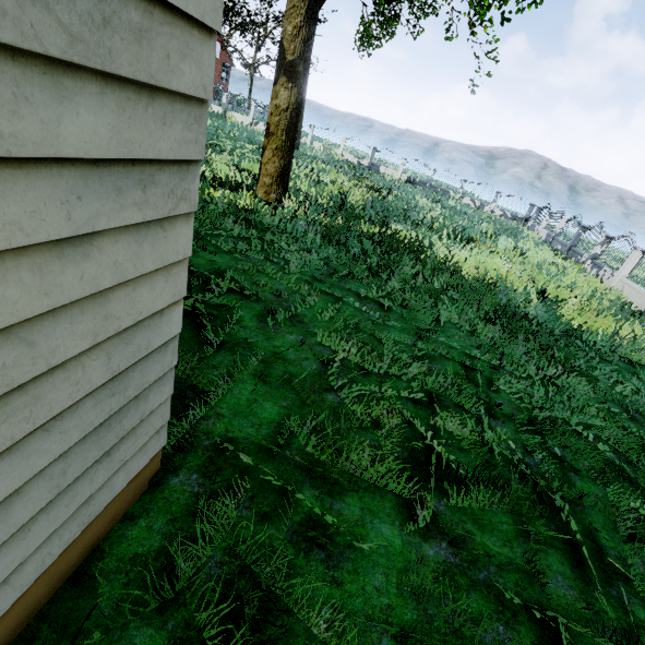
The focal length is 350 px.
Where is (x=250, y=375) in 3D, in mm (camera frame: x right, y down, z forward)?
(-828, 613, 4072)

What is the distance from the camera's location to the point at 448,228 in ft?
49.8

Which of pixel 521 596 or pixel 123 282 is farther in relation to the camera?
pixel 521 596

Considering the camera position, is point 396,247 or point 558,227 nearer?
point 396,247

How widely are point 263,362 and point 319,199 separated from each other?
9540 millimetres

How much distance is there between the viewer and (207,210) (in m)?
8.77

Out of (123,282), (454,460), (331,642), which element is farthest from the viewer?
(454,460)

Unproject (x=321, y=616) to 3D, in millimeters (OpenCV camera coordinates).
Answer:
(-4, 1913, 2334)

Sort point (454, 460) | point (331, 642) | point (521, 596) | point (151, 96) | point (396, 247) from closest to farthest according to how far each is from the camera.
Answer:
point (151, 96) → point (331, 642) → point (521, 596) → point (454, 460) → point (396, 247)

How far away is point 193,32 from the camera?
1.30 metres

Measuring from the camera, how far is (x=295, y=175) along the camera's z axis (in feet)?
50.9

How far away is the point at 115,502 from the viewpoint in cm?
230

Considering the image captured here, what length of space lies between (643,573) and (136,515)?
444cm

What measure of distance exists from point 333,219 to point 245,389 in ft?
27.9

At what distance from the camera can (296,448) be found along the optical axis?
3.40m

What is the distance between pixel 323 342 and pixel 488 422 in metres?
2.48

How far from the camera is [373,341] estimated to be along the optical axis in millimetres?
5623

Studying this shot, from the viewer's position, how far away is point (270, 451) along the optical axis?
10.8 ft

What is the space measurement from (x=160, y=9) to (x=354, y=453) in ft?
10.8

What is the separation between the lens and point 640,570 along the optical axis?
3.27 metres

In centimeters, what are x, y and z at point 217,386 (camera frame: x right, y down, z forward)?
(-110, 67, 372)

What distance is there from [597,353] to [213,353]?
355 inches

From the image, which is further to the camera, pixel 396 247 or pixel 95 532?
pixel 396 247
